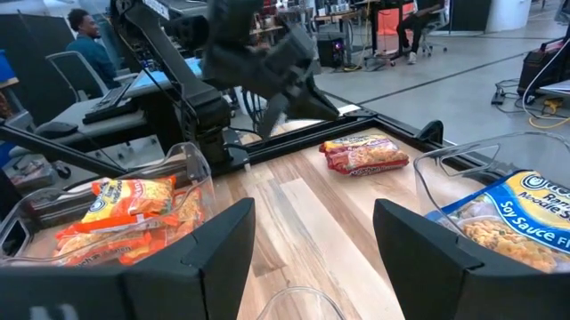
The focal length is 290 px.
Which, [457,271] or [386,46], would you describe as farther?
[386,46]

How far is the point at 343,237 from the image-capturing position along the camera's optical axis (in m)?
0.40

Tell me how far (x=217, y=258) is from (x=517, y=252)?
27.2 cm

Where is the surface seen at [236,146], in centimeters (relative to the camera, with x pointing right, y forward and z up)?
(-12.7, 63.7, 3.3)

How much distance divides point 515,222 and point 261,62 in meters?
0.33

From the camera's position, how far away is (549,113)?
2.51 m

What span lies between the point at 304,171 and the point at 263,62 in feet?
0.83

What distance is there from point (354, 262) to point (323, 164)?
0.26 metres

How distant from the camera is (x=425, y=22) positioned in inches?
195.20

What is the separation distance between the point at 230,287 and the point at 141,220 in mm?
370

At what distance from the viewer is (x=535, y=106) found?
105.68 inches

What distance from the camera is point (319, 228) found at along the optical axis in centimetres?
42.1

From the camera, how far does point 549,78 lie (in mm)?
2648

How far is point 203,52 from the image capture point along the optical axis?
399 mm

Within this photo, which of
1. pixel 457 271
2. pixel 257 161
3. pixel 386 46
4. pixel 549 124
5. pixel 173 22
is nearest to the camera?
pixel 457 271

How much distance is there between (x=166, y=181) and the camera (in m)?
0.47

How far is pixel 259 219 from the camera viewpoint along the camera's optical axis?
0.46m

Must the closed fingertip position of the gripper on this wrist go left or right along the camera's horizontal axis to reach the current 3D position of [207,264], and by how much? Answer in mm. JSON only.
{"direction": "left", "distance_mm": 28}

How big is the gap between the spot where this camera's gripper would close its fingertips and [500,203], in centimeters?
27.4

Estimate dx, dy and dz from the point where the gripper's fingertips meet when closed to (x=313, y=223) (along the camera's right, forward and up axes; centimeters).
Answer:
(1.8, 32.2, -7.4)

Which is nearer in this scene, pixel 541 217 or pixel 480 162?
pixel 541 217

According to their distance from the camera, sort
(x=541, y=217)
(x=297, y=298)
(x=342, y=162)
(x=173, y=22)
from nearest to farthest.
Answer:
(x=541, y=217)
(x=297, y=298)
(x=173, y=22)
(x=342, y=162)

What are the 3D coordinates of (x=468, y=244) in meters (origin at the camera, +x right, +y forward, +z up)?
(0.043, 0.071, -0.021)

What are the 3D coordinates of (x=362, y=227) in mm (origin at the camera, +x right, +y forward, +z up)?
(97, 406, -93)

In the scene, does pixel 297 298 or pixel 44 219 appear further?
pixel 44 219

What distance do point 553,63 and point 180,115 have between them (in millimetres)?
3371

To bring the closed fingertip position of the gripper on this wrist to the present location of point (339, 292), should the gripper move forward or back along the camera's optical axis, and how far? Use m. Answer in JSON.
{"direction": "forward", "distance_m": 0.211}
